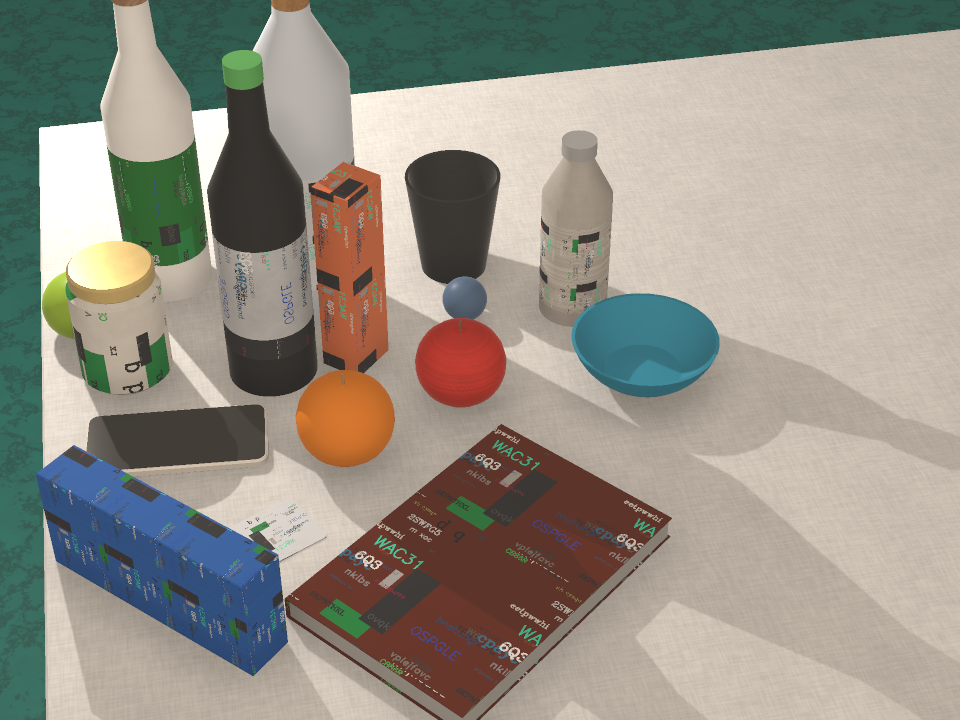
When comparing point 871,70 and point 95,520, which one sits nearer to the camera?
point 95,520

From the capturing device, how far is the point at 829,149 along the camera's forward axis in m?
1.72

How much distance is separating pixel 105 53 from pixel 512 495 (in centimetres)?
223.4

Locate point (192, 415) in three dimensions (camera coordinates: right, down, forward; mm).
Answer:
(-238, 46, 1390)

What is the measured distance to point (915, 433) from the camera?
138.4cm

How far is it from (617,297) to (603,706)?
0.42 meters

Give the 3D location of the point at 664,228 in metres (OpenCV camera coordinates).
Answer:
(0.177, -0.126, 1.611)

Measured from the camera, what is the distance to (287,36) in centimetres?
133.7

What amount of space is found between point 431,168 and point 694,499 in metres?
0.41

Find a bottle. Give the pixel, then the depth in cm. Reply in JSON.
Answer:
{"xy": [575, 232], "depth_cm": 142.9}

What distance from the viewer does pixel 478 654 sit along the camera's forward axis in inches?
46.27

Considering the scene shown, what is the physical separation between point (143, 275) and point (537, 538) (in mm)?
390

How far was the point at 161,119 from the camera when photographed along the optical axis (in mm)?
1408

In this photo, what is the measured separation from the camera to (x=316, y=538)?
1.29 meters

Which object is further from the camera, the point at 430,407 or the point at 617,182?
the point at 617,182

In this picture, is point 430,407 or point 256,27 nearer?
point 430,407

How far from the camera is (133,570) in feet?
3.96

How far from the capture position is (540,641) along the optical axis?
3.886 ft
